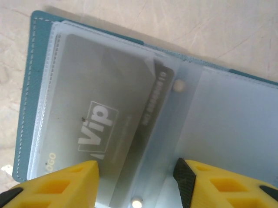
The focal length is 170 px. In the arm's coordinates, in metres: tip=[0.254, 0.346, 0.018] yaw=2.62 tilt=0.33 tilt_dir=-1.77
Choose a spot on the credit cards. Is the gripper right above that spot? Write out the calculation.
Credit cards: at (104, 125)
Going straight down, the gripper lands at: (139, 167)
Gap right in the picture ≈ -0.018 m
Gap up in the picture ≈ 0.024 m
Picture right, in the arm's axes = (cos(yaw), sin(yaw)) = (cos(2.62), sin(2.62)) = (-0.867, 0.498)
Picture up, in the arm's axes = (-sin(yaw), cos(yaw)) = (-0.498, -0.867)
Move = gap right * picture right + gap up * picture up = -0.018 * (-0.867, 0.498) + 0.024 * (-0.498, -0.867) = (0.004, -0.030) m
New position = tip + move = (0.254, 0.346) + (0.004, -0.030) = (0.258, 0.316) m
Length of the move = sqrt(0.004^2 + (-0.030)^2) = 0.030 m
Lined up (within 0.02 m)? 0.030 >= 0.02, so no
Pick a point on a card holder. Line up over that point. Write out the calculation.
Card holder: at (26, 86)
Going straight down, the gripper lands at: (139, 167)
Gap right in the picture ≈ -0.063 m
Gap up in the picture ≈ 0.045 m
Picture right, in the arm's axes = (cos(yaw), sin(yaw)) = (cos(2.62), sin(2.62)) = (-0.867, 0.498)
Picture up, in the arm's axes = (-sin(yaw), cos(yaw)) = (-0.498, -0.867)
Move = gap right * picture right + gap up * picture up = -0.063 * (-0.867, 0.498) + 0.045 * (-0.498, -0.867) = (0.032, -0.070) m
New position = tip + move = (0.254, 0.346) + (0.032, -0.070) = (0.286, 0.276) m
Length of the move = sqrt(0.032^2 + (-0.070)^2) = 0.077 m
Already lined up (within 0.02 m)? 0.077 >= 0.02, so no
